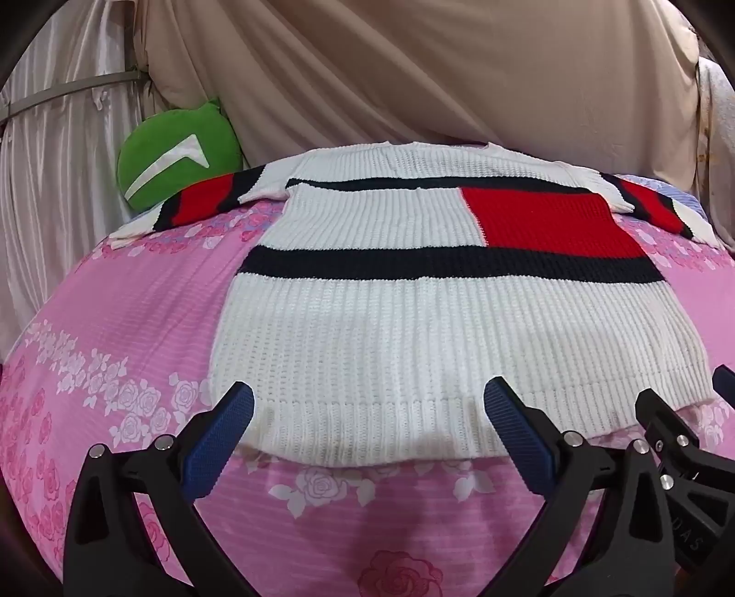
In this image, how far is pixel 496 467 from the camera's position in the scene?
0.111m

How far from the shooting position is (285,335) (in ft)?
0.600

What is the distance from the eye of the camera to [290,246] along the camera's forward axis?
0.264 m

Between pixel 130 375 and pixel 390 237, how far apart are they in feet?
0.867

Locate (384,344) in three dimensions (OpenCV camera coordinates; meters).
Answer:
(0.011, 0.027, 0.171)

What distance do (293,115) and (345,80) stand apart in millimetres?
143

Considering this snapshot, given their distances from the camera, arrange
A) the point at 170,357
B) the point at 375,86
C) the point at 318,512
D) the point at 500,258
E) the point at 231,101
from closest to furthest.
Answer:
the point at 318,512 < the point at 170,357 < the point at 500,258 < the point at 375,86 < the point at 231,101

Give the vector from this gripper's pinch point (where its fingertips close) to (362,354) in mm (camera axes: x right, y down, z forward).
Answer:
(-2, -2, 36)

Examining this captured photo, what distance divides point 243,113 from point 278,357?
0.626m

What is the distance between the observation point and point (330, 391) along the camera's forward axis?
0.151 metres

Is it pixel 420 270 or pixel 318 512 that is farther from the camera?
pixel 420 270

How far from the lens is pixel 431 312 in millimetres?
187

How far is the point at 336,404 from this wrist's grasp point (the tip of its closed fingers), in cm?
3.2

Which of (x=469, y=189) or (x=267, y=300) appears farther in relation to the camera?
(x=469, y=189)

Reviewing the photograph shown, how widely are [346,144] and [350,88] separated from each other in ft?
0.440

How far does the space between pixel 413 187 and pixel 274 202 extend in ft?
0.629

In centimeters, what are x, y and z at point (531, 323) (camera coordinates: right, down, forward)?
(11.2, 1.7, 16.8)

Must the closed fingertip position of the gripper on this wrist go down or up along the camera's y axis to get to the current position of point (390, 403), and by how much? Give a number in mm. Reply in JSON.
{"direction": "down", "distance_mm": 21}

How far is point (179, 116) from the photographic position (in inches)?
18.77

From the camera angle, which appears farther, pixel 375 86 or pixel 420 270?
pixel 375 86

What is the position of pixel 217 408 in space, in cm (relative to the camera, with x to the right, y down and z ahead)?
(-5.1, 3.8, 8.4)

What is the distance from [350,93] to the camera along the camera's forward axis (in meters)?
0.468

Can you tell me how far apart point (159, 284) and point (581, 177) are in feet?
2.071

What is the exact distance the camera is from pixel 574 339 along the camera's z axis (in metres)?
0.153

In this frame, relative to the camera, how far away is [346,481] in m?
0.116

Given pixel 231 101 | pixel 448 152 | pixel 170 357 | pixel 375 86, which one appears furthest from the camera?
pixel 231 101

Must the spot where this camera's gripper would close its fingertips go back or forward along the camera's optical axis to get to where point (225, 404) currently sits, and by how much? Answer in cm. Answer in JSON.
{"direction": "back", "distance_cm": 4.4}
